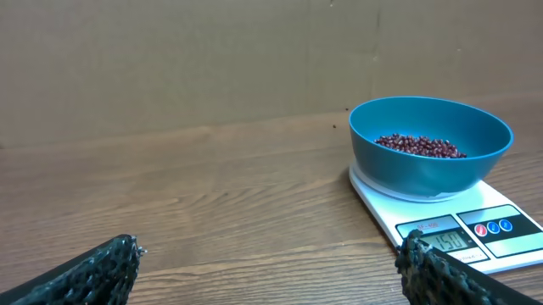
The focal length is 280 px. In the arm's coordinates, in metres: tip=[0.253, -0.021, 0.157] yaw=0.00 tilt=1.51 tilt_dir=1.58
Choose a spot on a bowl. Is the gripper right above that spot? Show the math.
Bowl: at (432, 148)
Going straight down, the gripper lands: below the image
Error right in the image ≈ 0.206 m
Error up in the image ≈ 0.257 m
Image right, in the arm's axes = (cos(yaw), sin(yaw)) = (cos(0.00), sin(0.00)) = (1.000, 0.000)
Image up, in the arm's axes = (-sin(yaw), cos(yaw)) = (0.000, 1.000)
Move = error right × image right + error up × image up = 0.206 × (1.000, 0.000) + 0.257 × (0.000, 1.000) = (0.206, 0.257) m
New position = tip + move = (0.253, -0.021) + (0.206, 0.257) = (0.459, 0.236) m
Length of the move = √(0.206² + 0.257²) = 0.329 m
Lined up (within 0.02 m)? 0.329 ≥ 0.02, so no
